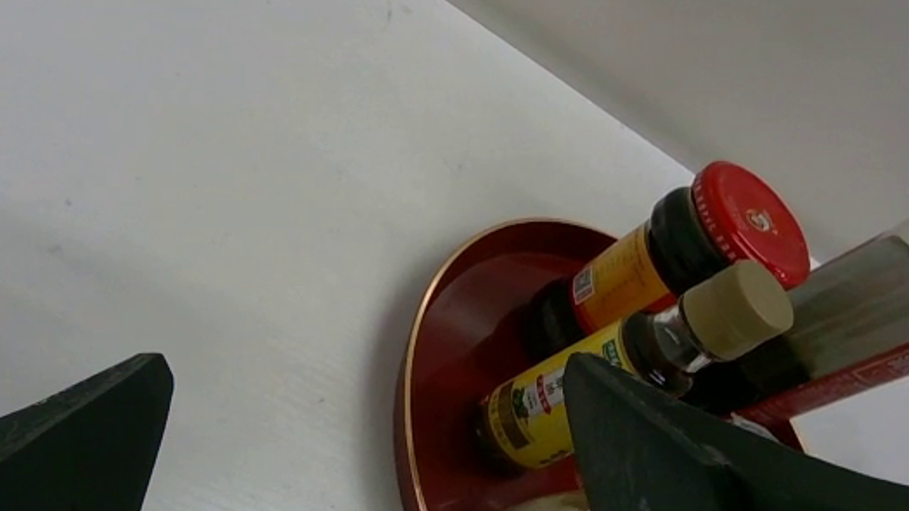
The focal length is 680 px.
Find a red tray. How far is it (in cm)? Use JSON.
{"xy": [464, 352], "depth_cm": 35.7}
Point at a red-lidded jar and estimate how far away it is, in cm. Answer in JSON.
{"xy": [728, 219], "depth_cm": 28.3}
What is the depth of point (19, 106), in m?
0.30
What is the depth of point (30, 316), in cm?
26.2
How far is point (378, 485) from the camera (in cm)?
29.9
